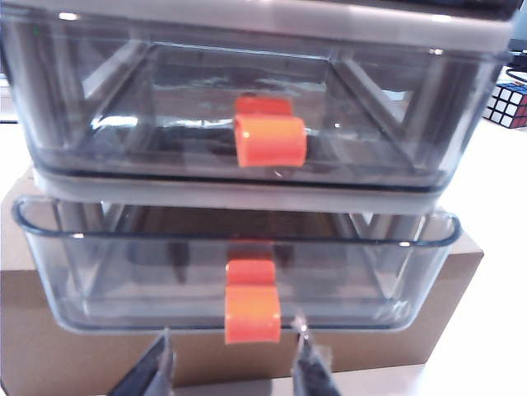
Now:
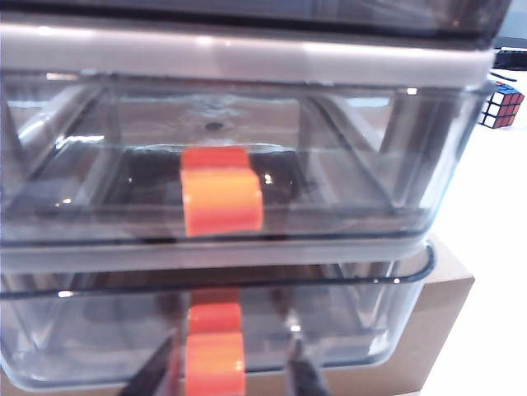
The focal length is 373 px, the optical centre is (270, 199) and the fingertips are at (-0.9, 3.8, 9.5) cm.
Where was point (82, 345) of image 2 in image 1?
[125, 287]
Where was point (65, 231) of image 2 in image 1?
[121, 165]
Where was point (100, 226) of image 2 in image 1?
[154, 162]
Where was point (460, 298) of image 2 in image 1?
[469, 271]
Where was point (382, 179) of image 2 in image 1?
[404, 146]
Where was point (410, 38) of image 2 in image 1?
[439, 6]
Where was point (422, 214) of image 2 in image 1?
[440, 175]
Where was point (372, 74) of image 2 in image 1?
[402, 35]
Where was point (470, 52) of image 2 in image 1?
[492, 21]
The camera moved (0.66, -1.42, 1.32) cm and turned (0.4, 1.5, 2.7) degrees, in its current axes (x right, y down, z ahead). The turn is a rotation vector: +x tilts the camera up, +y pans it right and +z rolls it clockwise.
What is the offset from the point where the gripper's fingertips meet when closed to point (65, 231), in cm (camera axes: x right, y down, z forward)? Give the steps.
In image 1: (121, 165)
Lens distortion: small
With the camera's turn undone = (121, 165) rotated by (-0.4, -1.5, -2.7) degrees = (108, 175)
Disparity in y = 175 - 231 = -56 px
Pixels from centre = 175 - 199 = -24 px
Depth = (focal length × move down - pixels from centre × move ahead) / disparity = (373 × (-1.42) - (-24) × 1.32) / (-56) = (-529.66 - (-31.68)) / (-56) = -497.98 / (-56) = 8.9 cm
Right of the camera = (x - centre x) × depth / focal length = (65 - 270) × 8.9 / 373 = -4.9 cm
Down from the camera = (y - centre y) × depth / focal length = (231 - 199) × 8.9 / 373 = 0.8 cm
Offset = (right, down, depth) - fingertips = (-4.9, 0.8, 8.9) - (-0.9, 3.8, 9.5) = (-4.0, -3.0, -0.6) cm
Between the fingers? no
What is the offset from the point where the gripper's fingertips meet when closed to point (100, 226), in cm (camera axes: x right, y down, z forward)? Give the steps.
In image 1: (154, 162)
Lens distortion: small
With the camera's turn undone = (154, 162) rotated by (-0.4, -1.5, -2.7) degrees = (142, 170)
Disparity in y = 170 - 226 = -56 px
Pixels from centre = 170 - 199 = -29 px
Depth = (focal length × move down - pixels from centre × move ahead) / disparity = (373 × (-1.42) - (-29) × 1.32) / (-56) = (-529.66 - (-38.28)) / (-56) = -491.38 / (-56) = 8.8 cm
Right of the camera = (x - centre x) × depth / focal length = (100 - 270) × 8.8 / 373 = -4.0 cm
Down from the camera = (y - centre y) × depth / focal length = (226 - 199) × 8.8 / 373 = 0.6 cm
Offset = (right, down, depth) - fingertips = (-4.0, 0.6, 8.8) - (-0.9, 3.8, 9.5) = (-3.1, -3.2, -0.7) cm
Between the fingers? no
